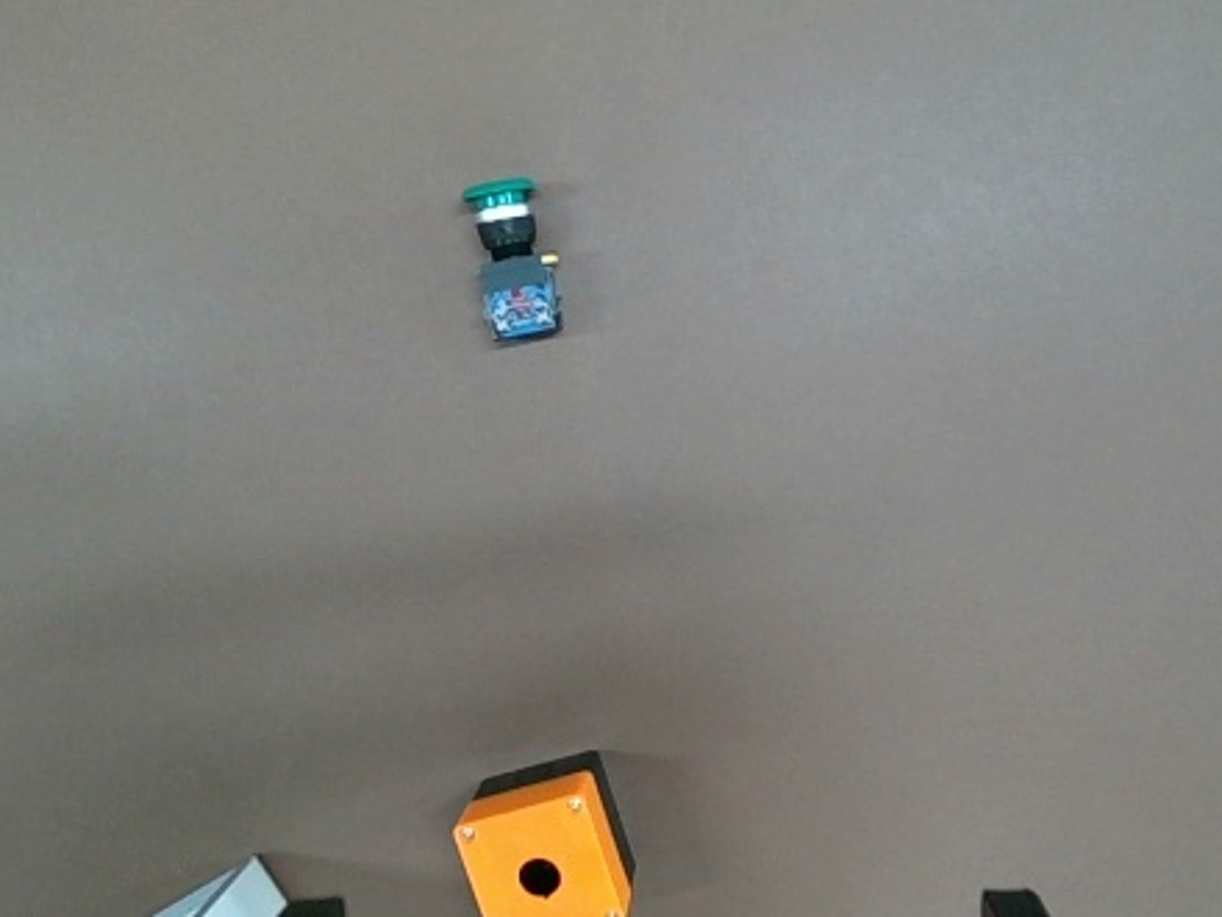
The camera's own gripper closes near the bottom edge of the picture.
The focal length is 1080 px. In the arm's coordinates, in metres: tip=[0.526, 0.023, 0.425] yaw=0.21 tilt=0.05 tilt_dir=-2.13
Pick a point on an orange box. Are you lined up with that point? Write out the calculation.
Orange box: pixel (542, 837)
Where the gripper would land: (735, 512)
Offset right in the image ≈ -0.101 m
Offset up in the image ≈ -0.161 m
Image right, in the arm's axes = (cos(yaw), sin(yaw)) = (cos(0.21), sin(0.21)) = (0.978, 0.208)
Image up, in the arm's axes = (-sin(yaw), cos(yaw)) = (-0.208, 0.978)
Move = offset right × image right + offset up × image up = -0.101 × (0.978, 0.208) + (-0.161) × (-0.208, 0.978) = (-0.065, -0.178) m
New position = tip + move = (0.526, 0.023) + (-0.065, -0.178) = (0.461, -0.155) m
Distance to move = √((-0.065)² + (-0.178)²) = 0.189 m
Lined up (within 0.02 m)? 0.189 ≥ 0.02, so no
